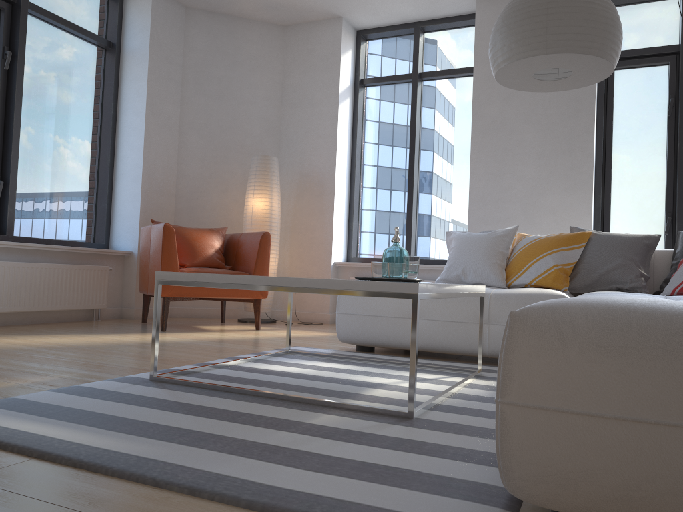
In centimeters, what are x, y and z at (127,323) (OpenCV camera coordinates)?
(-174, 55, 481)

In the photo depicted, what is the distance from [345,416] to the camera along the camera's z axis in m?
1.88

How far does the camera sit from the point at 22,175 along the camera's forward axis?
15.4 feet

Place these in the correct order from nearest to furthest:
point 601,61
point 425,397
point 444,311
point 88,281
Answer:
point 425,397
point 601,61
point 444,311
point 88,281

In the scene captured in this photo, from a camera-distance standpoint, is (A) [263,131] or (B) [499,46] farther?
(A) [263,131]

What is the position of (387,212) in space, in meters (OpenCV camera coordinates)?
(0.46, -0.44, 5.99)

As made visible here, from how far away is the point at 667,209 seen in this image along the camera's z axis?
490 centimetres

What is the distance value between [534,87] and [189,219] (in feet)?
12.0

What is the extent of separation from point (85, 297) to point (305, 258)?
80.2 inches

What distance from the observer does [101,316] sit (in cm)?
504

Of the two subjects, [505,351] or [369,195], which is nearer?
[505,351]

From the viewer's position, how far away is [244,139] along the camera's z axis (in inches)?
232

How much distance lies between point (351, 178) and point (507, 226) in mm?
1730

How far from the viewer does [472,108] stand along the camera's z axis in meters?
5.20

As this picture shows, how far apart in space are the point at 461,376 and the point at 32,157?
12.8ft

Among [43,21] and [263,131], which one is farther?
[263,131]

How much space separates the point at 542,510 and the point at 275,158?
4669mm

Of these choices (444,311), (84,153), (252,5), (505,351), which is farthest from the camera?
(252,5)

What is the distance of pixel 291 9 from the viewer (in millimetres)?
5680

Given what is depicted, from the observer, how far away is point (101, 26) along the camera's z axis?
5.38 m

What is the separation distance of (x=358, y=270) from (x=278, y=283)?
3646mm

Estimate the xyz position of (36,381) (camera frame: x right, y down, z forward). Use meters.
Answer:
(-1.18, 0.48, 2.28)

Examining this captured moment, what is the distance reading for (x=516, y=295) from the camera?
10.5 feet
